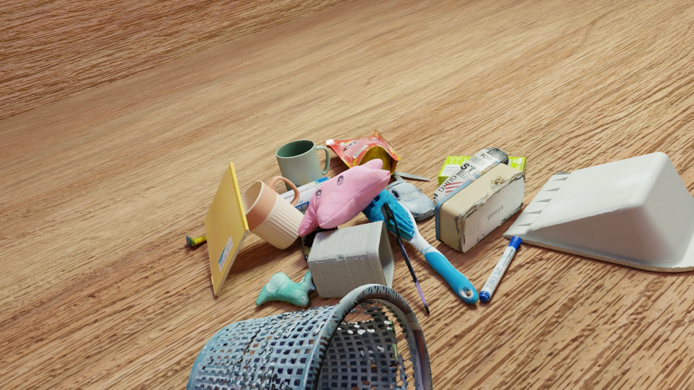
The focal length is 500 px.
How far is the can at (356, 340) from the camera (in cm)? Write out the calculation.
Opposite edges: (318, 363), (404, 360)
Actual size ≈ 11.1 cm
Size in pixels = √((404 − 318)² + (363 − 360)²) = 86 px
Depth = focal length × actual size ÷ size in pixels = 500 × 11.1 ÷ 86 = 64.5 cm
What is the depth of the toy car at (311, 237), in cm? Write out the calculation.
Opposite edges: (337, 226), (306, 260)
Actual size ≈ 8.3 cm
Size in pixels = √((337 − 306)² + (260 − 226)²) = 46 px
Depth = focal length × actual size ÷ size in pixels = 500 × 8.3 ÷ 46 = 90.2 cm
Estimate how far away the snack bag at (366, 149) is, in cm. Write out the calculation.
Opposite edges: (326, 145), (399, 157)
Actual size ≈ 16.4 cm
Size in pixels = √((399 − 326)² + (157 − 145)²) = 74 px
Depth = focal length × actual size ÷ size in pixels = 500 × 16.4 ÷ 74 = 110.8 cm
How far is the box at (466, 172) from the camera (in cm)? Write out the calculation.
Opposite edges: (433, 196), (508, 155)
Actual size ≈ 15.6 cm
Size in pixels = √((508 − 433)² + (196 − 155)²) = 85 px
Depth = focal length × actual size ÷ size in pixels = 500 × 15.6 ÷ 85 = 91.8 cm
